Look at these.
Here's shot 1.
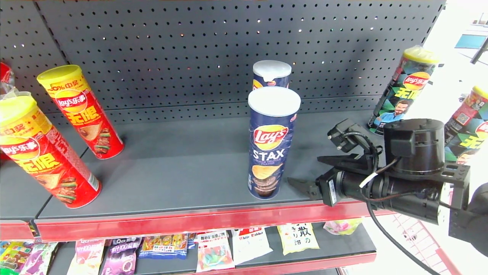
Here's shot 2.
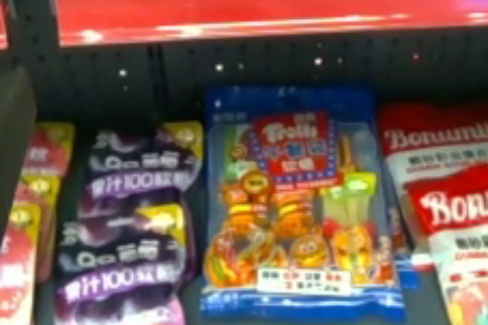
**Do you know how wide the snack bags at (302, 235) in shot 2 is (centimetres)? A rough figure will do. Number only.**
15

